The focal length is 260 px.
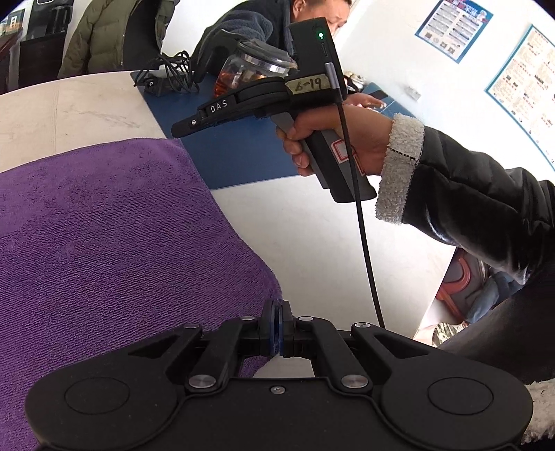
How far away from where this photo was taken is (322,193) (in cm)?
36.7

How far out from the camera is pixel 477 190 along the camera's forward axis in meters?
0.206

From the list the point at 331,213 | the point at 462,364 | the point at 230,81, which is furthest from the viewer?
the point at 230,81

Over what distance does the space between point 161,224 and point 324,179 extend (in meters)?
0.170

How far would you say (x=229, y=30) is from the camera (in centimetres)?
50.4

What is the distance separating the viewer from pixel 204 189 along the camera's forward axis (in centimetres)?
26.3

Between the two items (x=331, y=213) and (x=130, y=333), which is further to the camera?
(x=331, y=213)

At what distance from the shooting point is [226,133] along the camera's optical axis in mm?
355

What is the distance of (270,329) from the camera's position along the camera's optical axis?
0.104 metres

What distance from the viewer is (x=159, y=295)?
6.96 inches

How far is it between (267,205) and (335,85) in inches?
6.08

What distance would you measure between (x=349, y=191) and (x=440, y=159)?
10.4 cm

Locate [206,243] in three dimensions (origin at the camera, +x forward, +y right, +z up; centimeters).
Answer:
(22.5, -6.5, -0.1)

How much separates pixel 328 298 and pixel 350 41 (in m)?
3.321

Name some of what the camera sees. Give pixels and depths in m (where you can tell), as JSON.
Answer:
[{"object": "purple towel", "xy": [103, 226], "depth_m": 0.185}, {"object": "pale marble table", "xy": [69, 103]}]

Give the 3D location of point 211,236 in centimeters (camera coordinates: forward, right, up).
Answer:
(23.2, -6.2, 0.5)

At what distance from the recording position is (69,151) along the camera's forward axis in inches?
8.20

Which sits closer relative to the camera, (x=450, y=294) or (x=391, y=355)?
(x=391, y=355)
